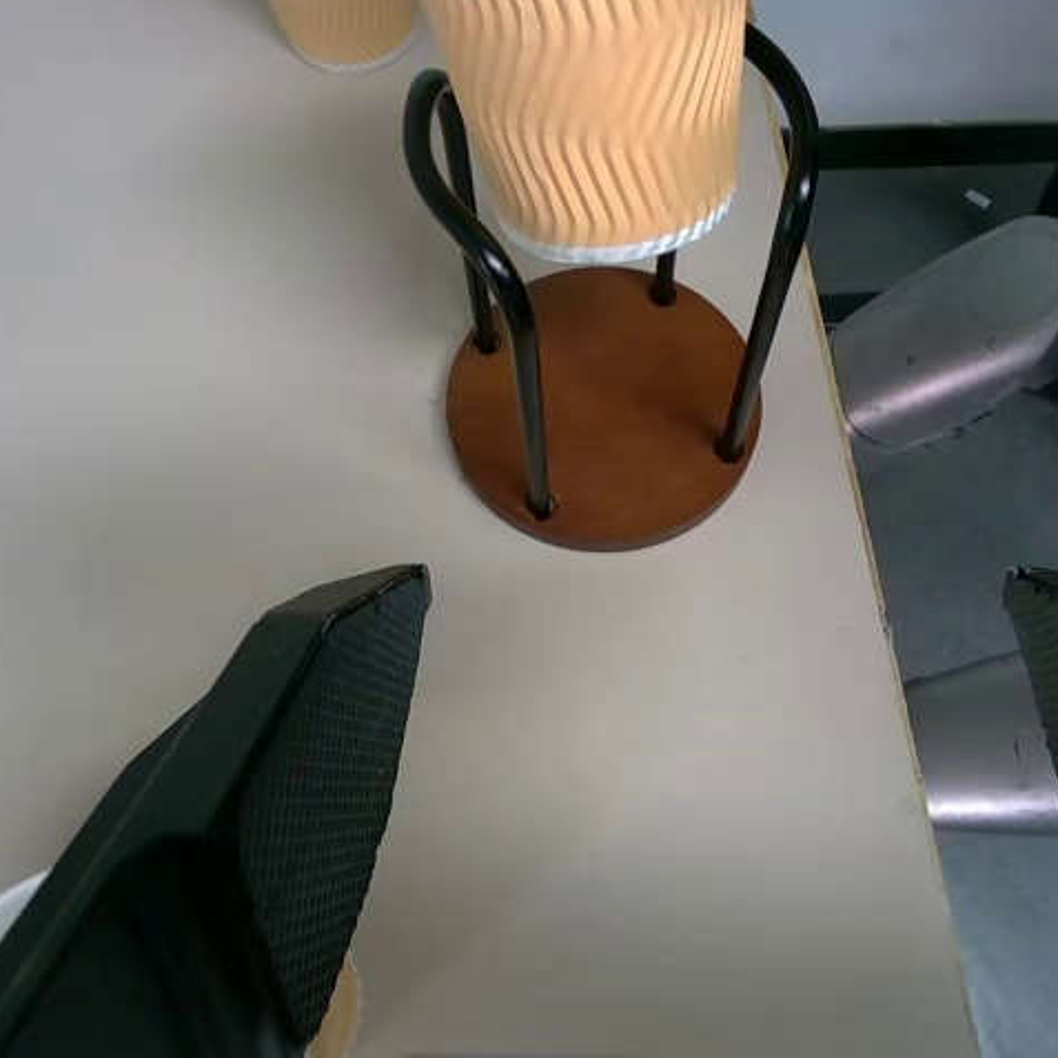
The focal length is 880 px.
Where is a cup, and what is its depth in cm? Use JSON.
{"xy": [602, 98], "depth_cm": 15.6}
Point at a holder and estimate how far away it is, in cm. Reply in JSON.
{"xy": [646, 358], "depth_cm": 29.3}
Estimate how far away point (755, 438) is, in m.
0.281
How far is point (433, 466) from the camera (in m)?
0.289
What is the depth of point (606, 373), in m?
0.290
